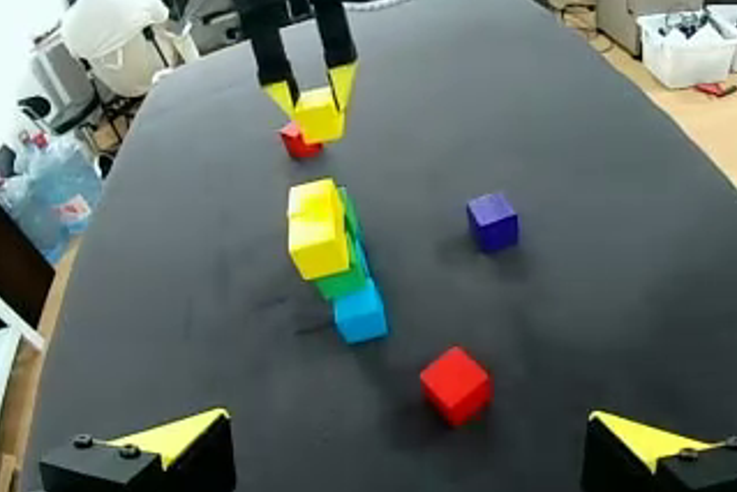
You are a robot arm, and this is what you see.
1. I want to know how far the red cube at pixel (x=458, y=386) is from the yellow cube at pixel (x=319, y=116).
1. 21.8 cm
2. 14.9 cm
3. 32.0 cm
4. 46.9 cm
1. 21.8 cm
2. I want to know how far the blue cube at pixel (x=361, y=317) is from the purple cube at pixel (x=493, y=220).
1. 12.0 cm
2. 6.6 cm
1. 12.0 cm
3. camera to the yellow cube at pixel (x=319, y=116) distance pls
1. 56.9 cm
2. 35.5 cm
2. 35.5 cm
4. Give me the width of the red cube at pixel (x=458, y=386), please.
1. 3.4 cm
2. 6.8 cm
1. 3.4 cm
